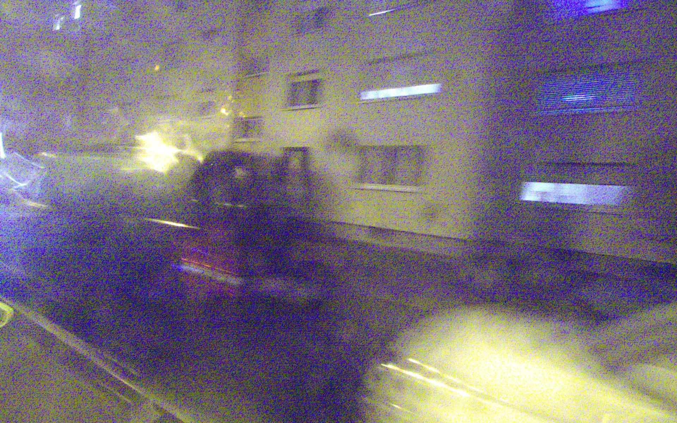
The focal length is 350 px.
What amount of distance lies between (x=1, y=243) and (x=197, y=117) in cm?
1415

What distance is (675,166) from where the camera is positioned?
294 inches

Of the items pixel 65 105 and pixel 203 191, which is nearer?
pixel 203 191

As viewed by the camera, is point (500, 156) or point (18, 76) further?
point (18, 76)

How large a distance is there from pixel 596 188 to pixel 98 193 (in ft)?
39.2

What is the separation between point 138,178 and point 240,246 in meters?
1.45

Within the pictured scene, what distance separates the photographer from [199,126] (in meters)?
17.0

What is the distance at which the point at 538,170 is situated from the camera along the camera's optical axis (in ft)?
36.0

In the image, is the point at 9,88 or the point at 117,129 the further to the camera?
the point at 9,88

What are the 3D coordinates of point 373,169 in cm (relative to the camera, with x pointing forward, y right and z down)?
(1155, 113, -166)

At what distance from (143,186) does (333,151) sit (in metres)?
9.49

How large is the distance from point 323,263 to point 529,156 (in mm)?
10085

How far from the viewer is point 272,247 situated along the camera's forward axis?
2.70m

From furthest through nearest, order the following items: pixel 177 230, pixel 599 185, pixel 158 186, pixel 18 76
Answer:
pixel 18 76, pixel 599 185, pixel 158 186, pixel 177 230

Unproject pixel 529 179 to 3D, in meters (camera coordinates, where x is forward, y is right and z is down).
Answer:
(11.07, 6.02, -1.28)

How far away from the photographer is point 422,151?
1116 cm

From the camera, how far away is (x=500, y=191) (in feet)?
37.7

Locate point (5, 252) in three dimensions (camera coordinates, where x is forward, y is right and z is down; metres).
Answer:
(4.09, -3.94, 0.36)

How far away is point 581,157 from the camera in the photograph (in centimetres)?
1028

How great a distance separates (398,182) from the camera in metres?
11.4

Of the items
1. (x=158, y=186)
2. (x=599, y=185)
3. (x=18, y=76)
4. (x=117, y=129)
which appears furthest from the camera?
(x=18, y=76)

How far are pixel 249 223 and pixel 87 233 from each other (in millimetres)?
1558

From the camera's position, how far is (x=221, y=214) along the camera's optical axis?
7.90 ft
